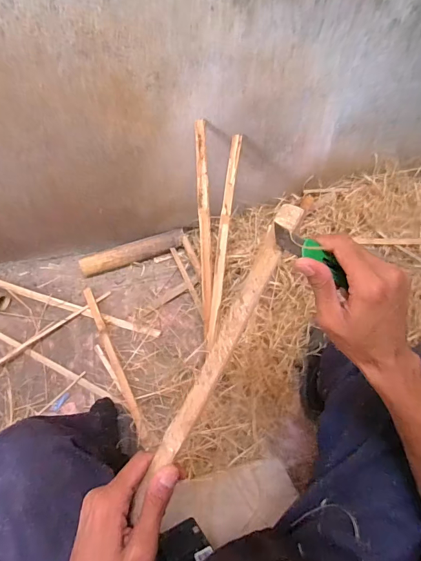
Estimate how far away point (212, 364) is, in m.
0.33
